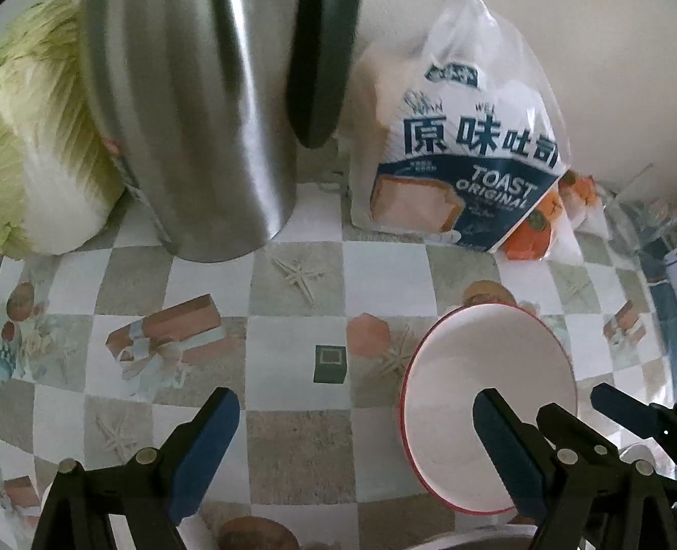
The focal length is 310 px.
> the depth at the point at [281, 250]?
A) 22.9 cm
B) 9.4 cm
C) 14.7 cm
A
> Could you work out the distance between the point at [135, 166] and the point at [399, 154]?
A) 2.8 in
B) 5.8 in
B
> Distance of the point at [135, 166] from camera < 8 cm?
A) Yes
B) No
B
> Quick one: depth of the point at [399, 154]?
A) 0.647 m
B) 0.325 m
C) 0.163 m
C
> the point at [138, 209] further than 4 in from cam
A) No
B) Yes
B
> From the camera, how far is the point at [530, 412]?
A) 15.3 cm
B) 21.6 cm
A
